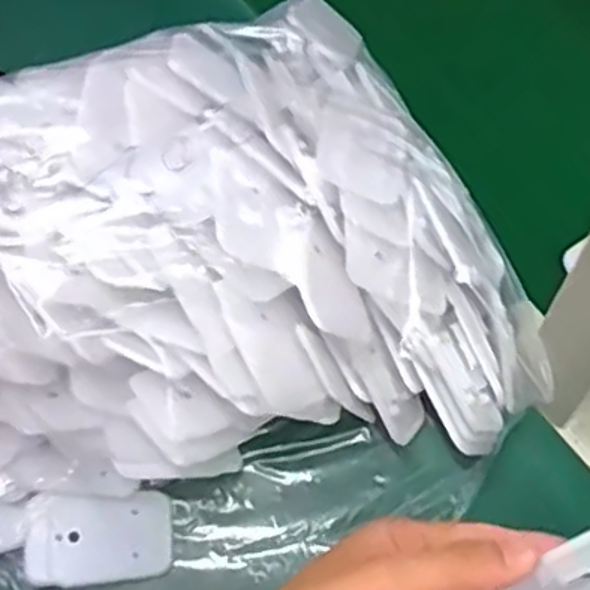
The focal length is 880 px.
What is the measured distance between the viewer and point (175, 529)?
42.8cm

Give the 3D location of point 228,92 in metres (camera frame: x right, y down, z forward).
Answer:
(-0.033, -0.100, 0.443)

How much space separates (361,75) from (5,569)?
0.999ft

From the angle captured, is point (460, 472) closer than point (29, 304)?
No

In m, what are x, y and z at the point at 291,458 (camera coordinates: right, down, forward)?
(-0.002, 0.084, 0.444)

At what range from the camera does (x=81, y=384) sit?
409mm

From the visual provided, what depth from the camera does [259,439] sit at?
44.5 centimetres

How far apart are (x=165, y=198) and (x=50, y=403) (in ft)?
0.359

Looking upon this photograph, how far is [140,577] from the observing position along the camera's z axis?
41.6 cm

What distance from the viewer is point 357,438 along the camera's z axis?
445mm

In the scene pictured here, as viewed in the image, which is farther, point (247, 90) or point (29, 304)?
point (247, 90)

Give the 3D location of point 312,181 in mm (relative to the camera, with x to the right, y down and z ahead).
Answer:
(8, -51, 403)

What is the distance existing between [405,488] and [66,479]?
0.165 m

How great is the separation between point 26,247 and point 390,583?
20.9 cm

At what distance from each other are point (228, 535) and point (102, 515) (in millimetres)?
61

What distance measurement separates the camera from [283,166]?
40.7 cm

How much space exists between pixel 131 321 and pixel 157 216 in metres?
0.049

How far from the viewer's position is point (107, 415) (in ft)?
1.356

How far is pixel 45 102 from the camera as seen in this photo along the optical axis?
0.429 meters

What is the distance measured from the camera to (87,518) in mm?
419
